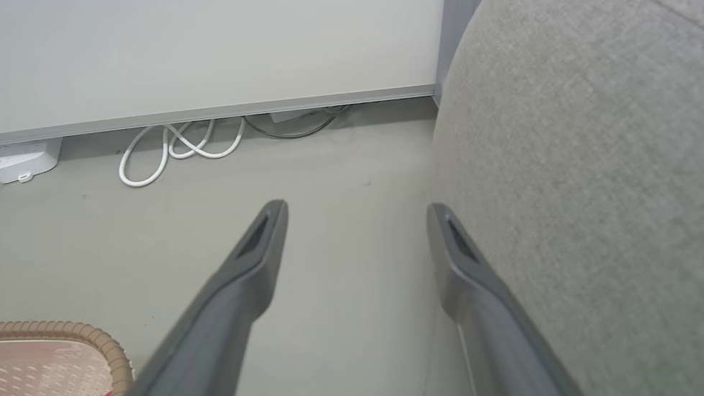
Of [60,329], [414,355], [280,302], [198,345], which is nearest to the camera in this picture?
[198,345]

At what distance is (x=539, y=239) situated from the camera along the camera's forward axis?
0.135m

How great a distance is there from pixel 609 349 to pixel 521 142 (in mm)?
86

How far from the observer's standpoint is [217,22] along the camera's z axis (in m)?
0.446

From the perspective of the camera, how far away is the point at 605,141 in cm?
10.9

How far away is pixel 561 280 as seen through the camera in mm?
121

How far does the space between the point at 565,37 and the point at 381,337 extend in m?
0.320

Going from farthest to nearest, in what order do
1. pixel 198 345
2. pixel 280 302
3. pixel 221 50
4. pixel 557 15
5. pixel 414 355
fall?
pixel 221 50 > pixel 280 302 > pixel 414 355 > pixel 557 15 > pixel 198 345

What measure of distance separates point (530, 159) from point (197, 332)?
135 millimetres

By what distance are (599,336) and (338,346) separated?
11.83 inches

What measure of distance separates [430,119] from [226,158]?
35.3cm

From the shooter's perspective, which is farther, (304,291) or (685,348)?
(304,291)

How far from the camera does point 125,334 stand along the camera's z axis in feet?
1.283

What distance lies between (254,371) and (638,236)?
35.8 cm

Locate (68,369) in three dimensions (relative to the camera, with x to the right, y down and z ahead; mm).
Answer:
(-215, 131, 265)

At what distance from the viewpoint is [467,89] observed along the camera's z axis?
0.698ft

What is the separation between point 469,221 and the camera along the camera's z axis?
208mm

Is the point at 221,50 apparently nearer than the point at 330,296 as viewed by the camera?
No

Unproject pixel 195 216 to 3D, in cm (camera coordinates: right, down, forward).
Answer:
(-22.1, 2.5, 50.1)

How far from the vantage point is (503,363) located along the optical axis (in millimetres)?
60

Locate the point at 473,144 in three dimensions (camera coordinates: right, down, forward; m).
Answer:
(0.070, -0.031, 0.203)

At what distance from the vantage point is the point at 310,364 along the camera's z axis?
358 millimetres

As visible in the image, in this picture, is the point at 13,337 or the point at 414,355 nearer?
the point at 13,337
